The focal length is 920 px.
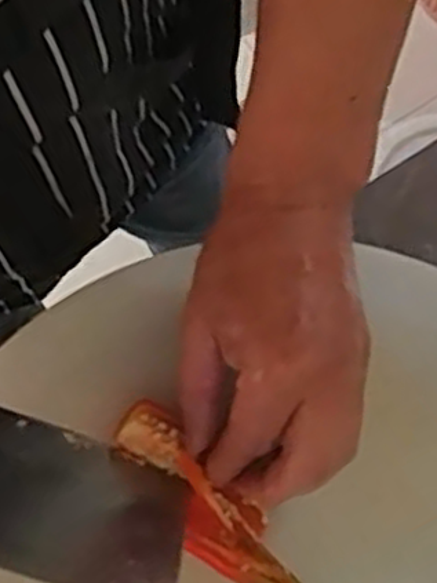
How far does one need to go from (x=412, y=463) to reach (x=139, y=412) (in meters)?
0.133

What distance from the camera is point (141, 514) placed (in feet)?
1.283

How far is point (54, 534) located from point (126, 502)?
4.0 centimetres

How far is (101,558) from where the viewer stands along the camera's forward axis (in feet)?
1.191

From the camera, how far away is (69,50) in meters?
0.398

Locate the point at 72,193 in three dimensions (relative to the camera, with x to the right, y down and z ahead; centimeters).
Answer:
(-7.9, -5.3, 49.8)

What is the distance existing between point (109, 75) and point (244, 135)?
3.61 inches

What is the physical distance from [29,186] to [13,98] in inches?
3.04

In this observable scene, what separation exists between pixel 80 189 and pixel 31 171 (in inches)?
2.27

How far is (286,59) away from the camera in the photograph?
0.373 meters

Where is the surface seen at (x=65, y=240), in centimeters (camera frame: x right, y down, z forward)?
(-9.3, -3.1, 55.7)

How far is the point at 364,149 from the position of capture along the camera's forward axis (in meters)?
0.397

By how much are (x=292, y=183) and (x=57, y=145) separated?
126 millimetres

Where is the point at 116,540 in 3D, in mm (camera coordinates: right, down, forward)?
(-43, 104, 374)

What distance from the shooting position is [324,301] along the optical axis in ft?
1.254

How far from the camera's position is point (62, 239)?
1.815 ft

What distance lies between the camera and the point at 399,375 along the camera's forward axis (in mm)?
448

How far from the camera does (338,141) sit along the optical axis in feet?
1.275
